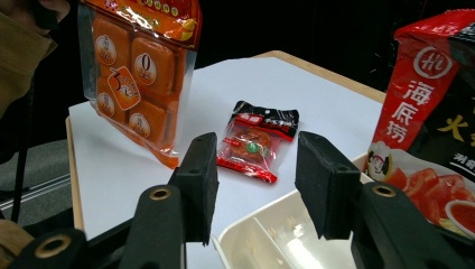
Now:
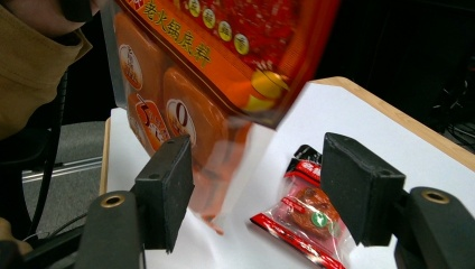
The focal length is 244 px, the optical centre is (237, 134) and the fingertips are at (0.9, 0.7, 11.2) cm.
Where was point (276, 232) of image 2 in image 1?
[221, 164]
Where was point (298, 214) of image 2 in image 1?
[237, 148]
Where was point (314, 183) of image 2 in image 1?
[249, 126]
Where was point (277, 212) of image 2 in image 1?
[221, 150]
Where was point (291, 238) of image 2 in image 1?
[233, 164]
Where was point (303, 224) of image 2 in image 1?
[241, 154]
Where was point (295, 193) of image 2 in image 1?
[234, 134]
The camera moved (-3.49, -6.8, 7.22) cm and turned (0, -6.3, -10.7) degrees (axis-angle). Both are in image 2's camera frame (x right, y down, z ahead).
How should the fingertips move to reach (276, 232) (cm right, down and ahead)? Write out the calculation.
Same point in image 1: (221, 164)
Lens distortion: small
Without the rotation = (221, 164) rotated by (0, 6.3, 10.7) degrees = (242, 163)
Shift in y = 163 - 232 = -69 px
Pixels from centre = 163 - 134 = 29 px
Depth = (focal length · move down - pixels from centre · move ahead) / shift = (244 · (-6.8) - 29 · 7.22) / (-69) = (-1659.2 - 209.38) / (-69) = -1868.58 / (-69) = 27.1 cm
Right of the camera = (x - centre x) · depth / focal length = (276 - 237) · 27.1 / 244 = 4.3 cm
Down from the camera = (y - centre y) · depth / focal length = (232 - 134) · 27.1 / 244 = 10.9 cm
From the fingertips = (right, down, depth) - fingertips = (4.3, 10.9, 27.1) - (0.9, 0.7, 11.2) = (3.4, 10.2, 15.9) cm
Between the fingers? no
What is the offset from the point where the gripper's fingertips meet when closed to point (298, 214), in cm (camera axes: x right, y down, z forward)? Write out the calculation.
Same point in image 1: (237, 148)
Lens distortion: small
Without the rotation = (237, 148) rotated by (0, 6.3, 10.7) degrees = (261, 150)
Shift in y = 150 - 214 = -64 px
Pixels from centre = 150 - 134 = 16 px
Depth = (focal length · move down - pixels from centre · move ahead) / shift = (244 · (-6.8) - 16 · 7.22) / (-64) = (-1659.2 - 115.52) / (-64) = -1774.72 / (-64) = 27.7 cm
Right of the camera = (x - centre x) · depth / focal length = (298 - 237) · 27.7 / 244 = 6.9 cm
Down from the camera = (y - centre y) · depth / focal length = (214 - 134) · 27.7 / 244 = 9.1 cm
From the fingertips = (right, down, depth) - fingertips = (6.9, 9.1, 27.7) - (0.9, 0.7, 11.2) = (6.0, 8.4, 16.5) cm
Between the fingers? no
